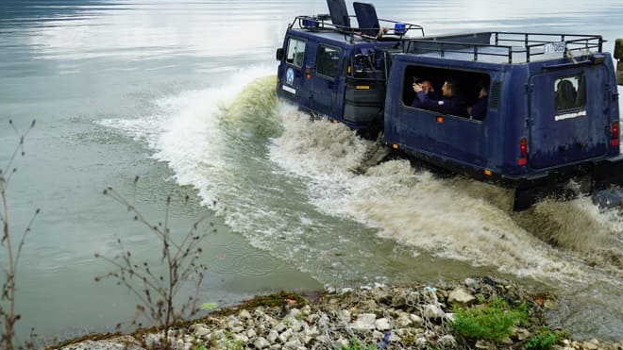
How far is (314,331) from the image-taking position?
6.62 metres

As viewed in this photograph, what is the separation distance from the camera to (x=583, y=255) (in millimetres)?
8907

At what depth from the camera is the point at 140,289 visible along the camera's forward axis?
834 cm

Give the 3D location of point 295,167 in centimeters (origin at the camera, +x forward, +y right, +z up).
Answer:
(1297, -27, 13)

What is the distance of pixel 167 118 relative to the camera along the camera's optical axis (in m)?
17.6

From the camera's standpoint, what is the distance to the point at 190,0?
66.8 meters

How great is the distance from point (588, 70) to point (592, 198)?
5.46 ft

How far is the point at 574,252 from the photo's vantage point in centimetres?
901

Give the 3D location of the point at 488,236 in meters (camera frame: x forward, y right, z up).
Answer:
(9.08, 2.19, -0.76)

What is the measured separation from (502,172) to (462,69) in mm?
1462

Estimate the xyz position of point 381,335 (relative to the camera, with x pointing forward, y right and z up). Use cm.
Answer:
(655, 63, -143)

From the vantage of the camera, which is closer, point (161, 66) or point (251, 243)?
point (251, 243)

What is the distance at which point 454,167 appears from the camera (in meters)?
9.80

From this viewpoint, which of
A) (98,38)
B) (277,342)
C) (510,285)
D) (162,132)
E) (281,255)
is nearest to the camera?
(277,342)

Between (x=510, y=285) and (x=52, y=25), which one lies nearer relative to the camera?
(x=510, y=285)

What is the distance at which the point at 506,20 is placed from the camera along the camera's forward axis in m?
43.6

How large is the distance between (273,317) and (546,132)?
13.8 feet

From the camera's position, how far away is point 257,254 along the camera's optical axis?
30.3 feet

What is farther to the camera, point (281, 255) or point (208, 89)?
point (208, 89)

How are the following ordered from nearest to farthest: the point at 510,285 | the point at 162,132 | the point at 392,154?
1. the point at 510,285
2. the point at 392,154
3. the point at 162,132

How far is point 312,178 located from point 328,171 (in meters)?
0.36

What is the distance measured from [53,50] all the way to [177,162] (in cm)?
2091

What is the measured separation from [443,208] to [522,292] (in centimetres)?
251
